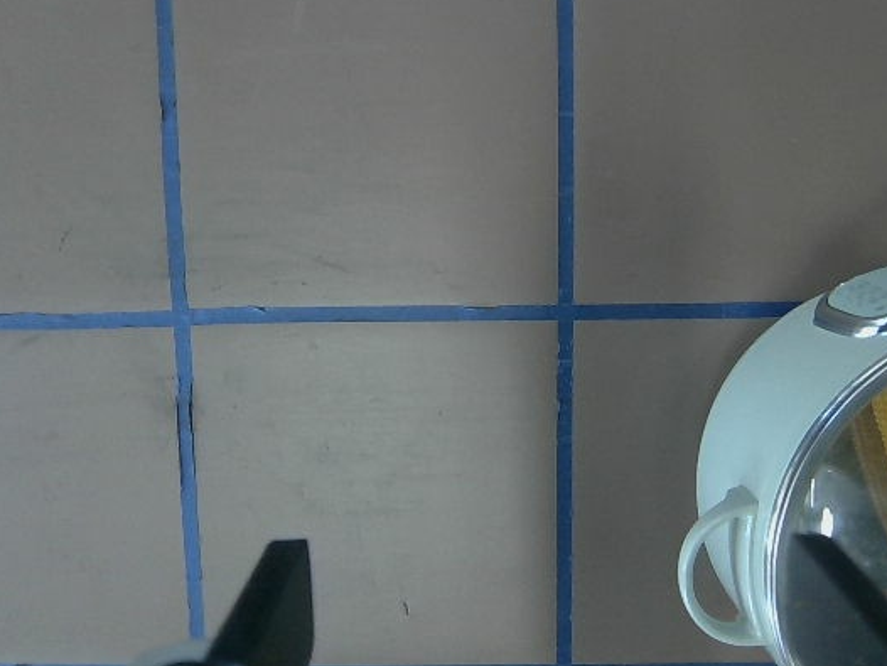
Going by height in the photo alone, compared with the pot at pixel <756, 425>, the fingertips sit lower.
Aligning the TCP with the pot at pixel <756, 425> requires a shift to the right.
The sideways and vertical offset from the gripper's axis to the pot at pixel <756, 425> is 12.9 centimeters to the right and 4.6 centimeters down.
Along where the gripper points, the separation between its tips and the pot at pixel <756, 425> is 23.8 centimeters.
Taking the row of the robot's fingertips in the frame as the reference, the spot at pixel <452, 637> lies below it.
